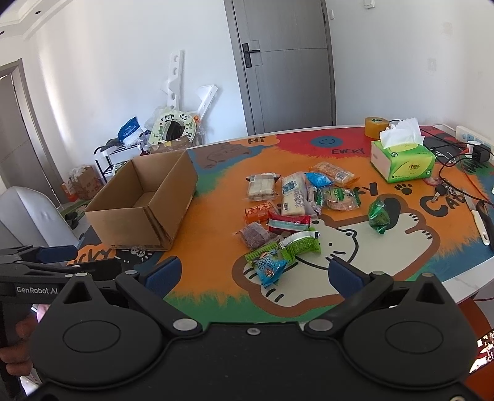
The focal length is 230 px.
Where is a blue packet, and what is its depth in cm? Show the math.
Pixel: (318, 180)
Edge pixels: (308, 180), (332, 180)
Size in pixels = 332 - 308 = 24 px
Actual size ≈ 4.6 cm
Distance = focal length * actual size / size in pixels = 230 * 4.6 / 24 = 44.1 cm
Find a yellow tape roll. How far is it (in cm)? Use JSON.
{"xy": [374, 124], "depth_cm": 59.5}
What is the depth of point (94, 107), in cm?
181.7
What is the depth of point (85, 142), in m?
2.037
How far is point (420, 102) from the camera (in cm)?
77.0
